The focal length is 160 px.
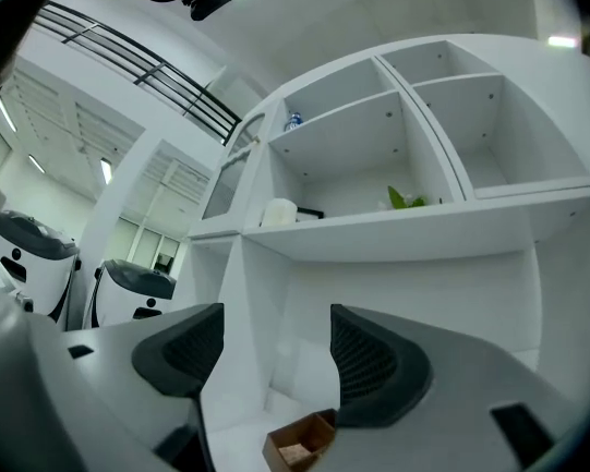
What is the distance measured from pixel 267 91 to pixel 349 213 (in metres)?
3.664

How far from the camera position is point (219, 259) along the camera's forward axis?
23.14 inches

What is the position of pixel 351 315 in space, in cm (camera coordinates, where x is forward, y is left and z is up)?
(8.3, -3.1, -4.2)

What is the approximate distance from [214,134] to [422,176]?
8.475 feet

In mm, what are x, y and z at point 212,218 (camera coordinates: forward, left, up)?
(446, 243, 50)

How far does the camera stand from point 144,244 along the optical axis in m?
4.560

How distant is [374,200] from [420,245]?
234 mm

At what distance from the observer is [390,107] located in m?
0.310

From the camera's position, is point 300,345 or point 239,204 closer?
point 239,204

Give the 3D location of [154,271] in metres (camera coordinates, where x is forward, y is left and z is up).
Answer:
(0.751, 0.805, -0.224)

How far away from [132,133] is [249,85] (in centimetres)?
253.2

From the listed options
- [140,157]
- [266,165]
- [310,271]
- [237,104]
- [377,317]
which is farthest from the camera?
[237,104]

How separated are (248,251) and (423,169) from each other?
1.406 feet

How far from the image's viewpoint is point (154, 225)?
4.414 metres

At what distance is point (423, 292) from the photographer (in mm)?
353

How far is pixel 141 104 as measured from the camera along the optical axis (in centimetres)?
99.3

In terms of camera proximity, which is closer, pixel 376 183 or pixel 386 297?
pixel 386 297

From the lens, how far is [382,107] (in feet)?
1.036

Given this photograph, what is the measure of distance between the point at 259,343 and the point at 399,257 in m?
0.406

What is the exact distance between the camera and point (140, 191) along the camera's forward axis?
2.583 meters

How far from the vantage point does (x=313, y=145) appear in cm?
46.5

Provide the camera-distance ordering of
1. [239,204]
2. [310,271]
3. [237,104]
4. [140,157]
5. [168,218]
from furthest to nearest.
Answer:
[168,218] > [237,104] > [140,157] > [310,271] > [239,204]

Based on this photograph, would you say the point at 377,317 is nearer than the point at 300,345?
Yes
